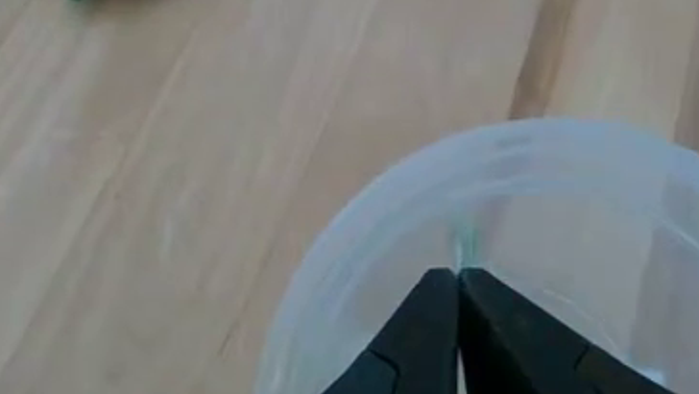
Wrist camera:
| 3D dist the spot at (189, 373) to the spot at (423, 60) | 0.106 m. |
| range to the spot at (383, 8) | 0.187 m. |
| the spot at (189, 373) depth from viewpoint | 0.153 m. |
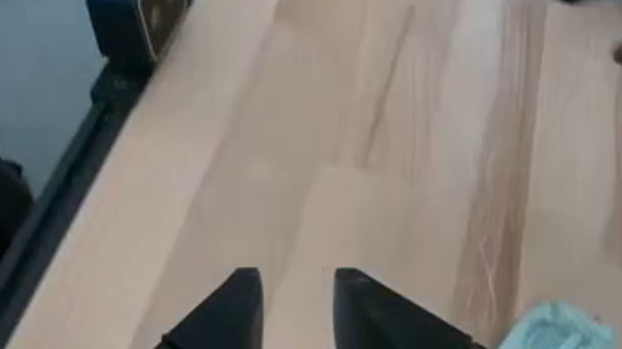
| 3D dist the spot at (568, 37) to the spot at (462, 208) | 0.128 m. |
| range to the spot at (0, 86) | 1.235 m. |
| the spot at (568, 37) depth from viewpoint | 0.331 m. |
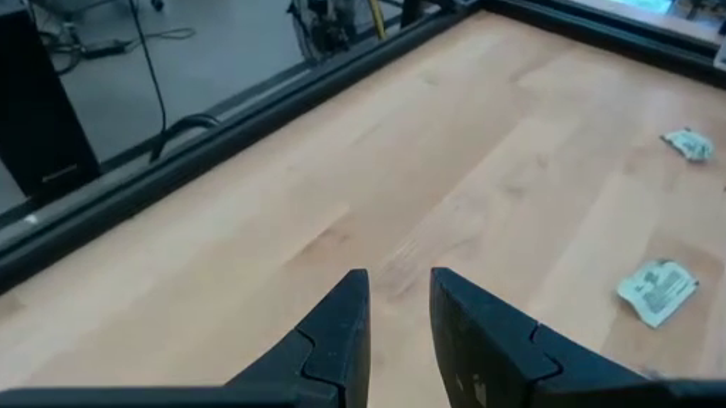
| 3D dist the spot at (70, 196) to the spot at (640, 201) | 1.668 m. |
| range to the spot at (250, 60) | 2.233 m. |
| the spot at (70, 196) depth from viewpoint | 1.521 m. |
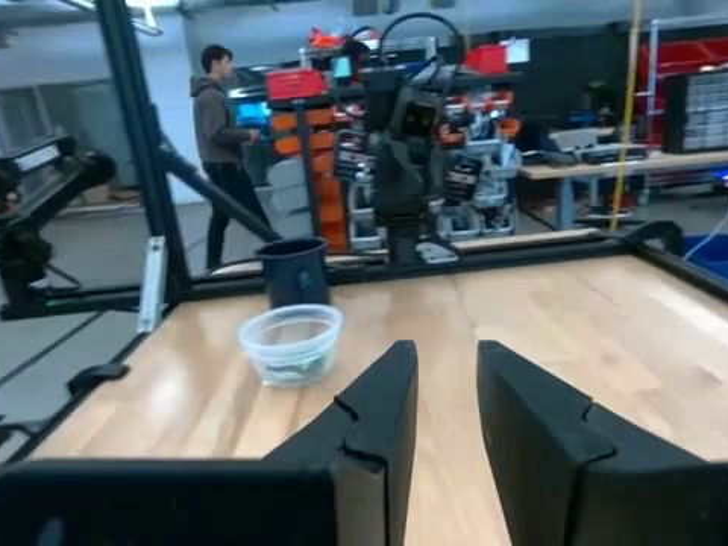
| 3D dist the spot at (645, 407) to the spot at (15, 354) | 3.412 m. |
| range to the spot at (467, 492) | 0.326 m. |
| the spot at (681, 29) depth from viewpoint | 4.487 m. |
